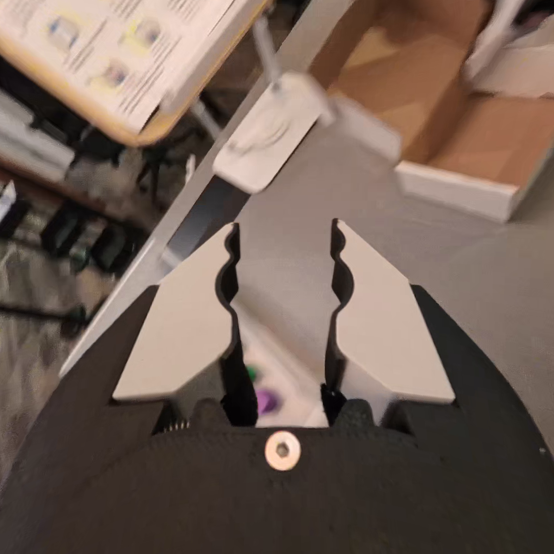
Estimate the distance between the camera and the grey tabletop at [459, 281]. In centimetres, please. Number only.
26.9

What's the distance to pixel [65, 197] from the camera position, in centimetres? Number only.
160.1

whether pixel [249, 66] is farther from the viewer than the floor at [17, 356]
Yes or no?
No.

